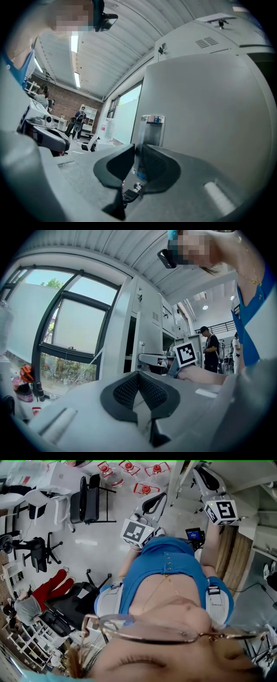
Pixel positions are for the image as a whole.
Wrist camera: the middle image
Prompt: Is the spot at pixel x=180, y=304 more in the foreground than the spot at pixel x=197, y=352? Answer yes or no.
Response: no

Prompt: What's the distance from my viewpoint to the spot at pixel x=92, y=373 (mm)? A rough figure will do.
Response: 751 mm

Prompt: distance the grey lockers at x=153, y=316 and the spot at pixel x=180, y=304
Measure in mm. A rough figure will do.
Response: 5141 mm

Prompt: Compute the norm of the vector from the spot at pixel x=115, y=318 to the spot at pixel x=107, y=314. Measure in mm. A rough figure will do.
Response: 601 mm

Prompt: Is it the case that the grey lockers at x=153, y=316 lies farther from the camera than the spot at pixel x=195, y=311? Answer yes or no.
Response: no

